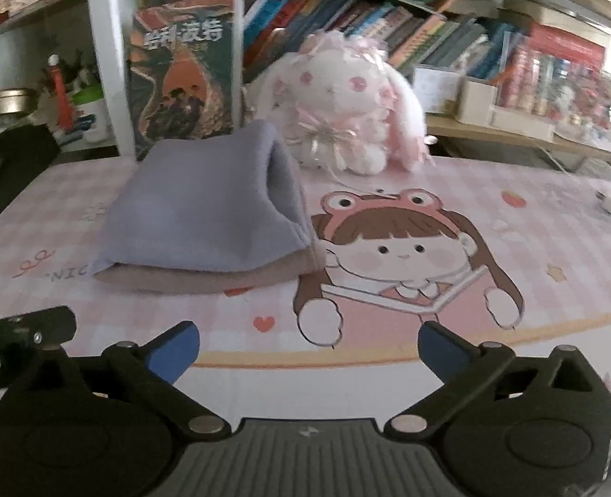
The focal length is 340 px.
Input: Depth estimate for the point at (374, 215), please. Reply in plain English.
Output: The range from the camera to the point at (374, 215) is 363 mm.
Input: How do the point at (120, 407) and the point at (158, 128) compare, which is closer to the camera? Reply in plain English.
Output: Measured from the camera, the closer of the point at (120, 407) and the point at (158, 128) is the point at (120, 407).
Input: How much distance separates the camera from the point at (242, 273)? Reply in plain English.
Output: Looking through the camera, the point at (242, 273) is about 275 mm away.
